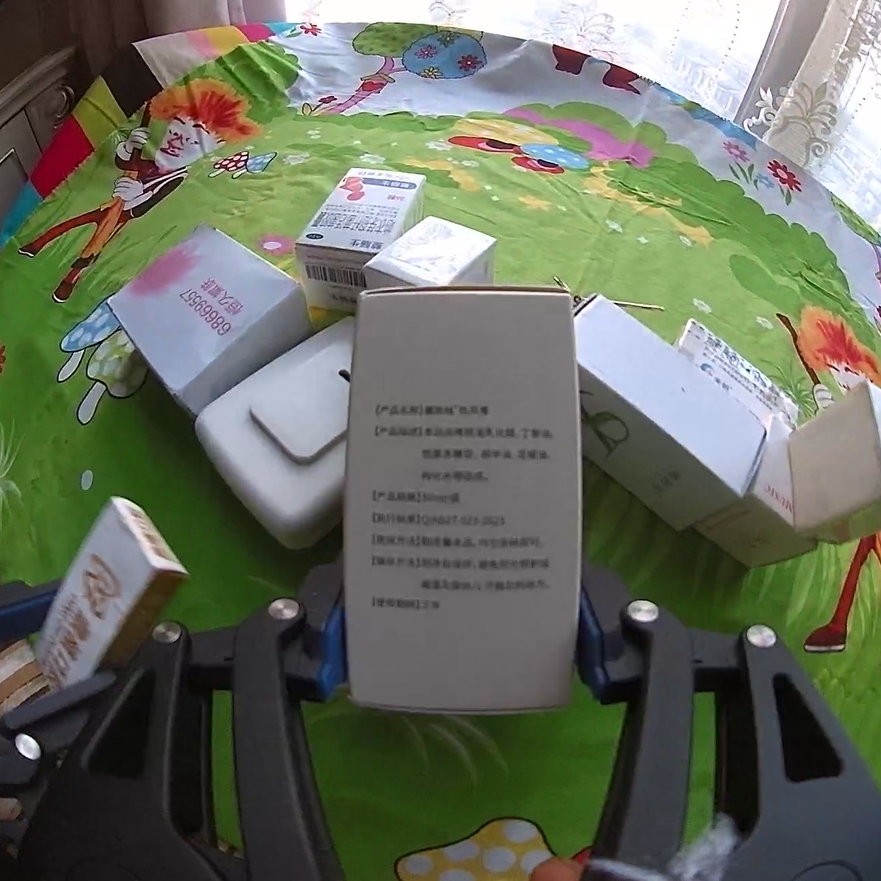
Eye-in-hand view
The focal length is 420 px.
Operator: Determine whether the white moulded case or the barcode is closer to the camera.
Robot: the white moulded case
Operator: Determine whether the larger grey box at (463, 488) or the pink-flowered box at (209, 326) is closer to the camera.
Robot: the larger grey box
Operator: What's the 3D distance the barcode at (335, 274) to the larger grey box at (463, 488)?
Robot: 119 mm
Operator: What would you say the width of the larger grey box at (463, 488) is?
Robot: 48 mm
